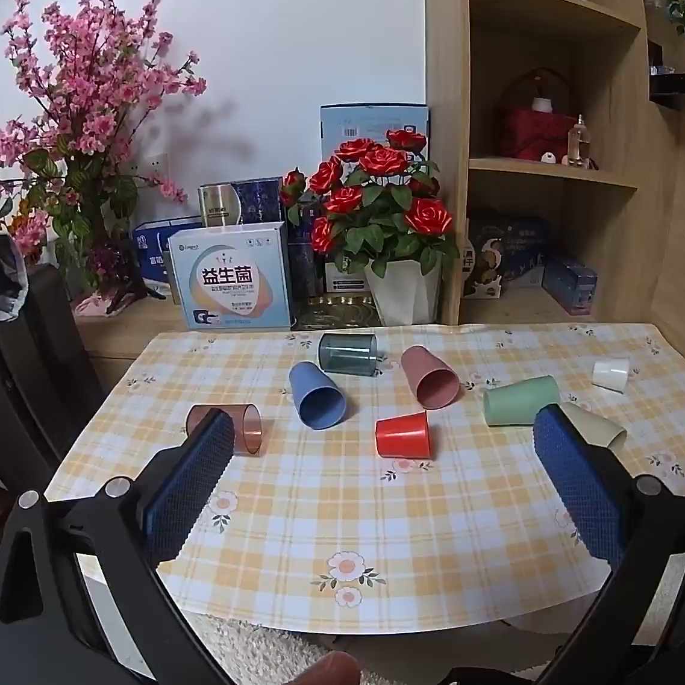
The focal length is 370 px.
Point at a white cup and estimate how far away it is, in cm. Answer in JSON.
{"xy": [610, 373], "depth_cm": 55.6}
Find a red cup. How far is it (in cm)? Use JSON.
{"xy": [402, 438], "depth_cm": 44.5}
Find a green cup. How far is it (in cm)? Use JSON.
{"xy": [509, 406], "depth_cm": 49.4}
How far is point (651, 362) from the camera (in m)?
0.643
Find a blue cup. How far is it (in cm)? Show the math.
Pixel: (319, 400)
Edge pixels: (306, 361), (328, 427)
Apparent size = sqrt((328 - 306)^2 + (427 - 361)^2) = 70 px
Real size ≈ 10.8 cm
Depth = focal length * real size / apparent size = 370 * 10.8 / 70 = 57.1 cm
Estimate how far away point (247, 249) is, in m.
0.771
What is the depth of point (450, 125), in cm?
65.8
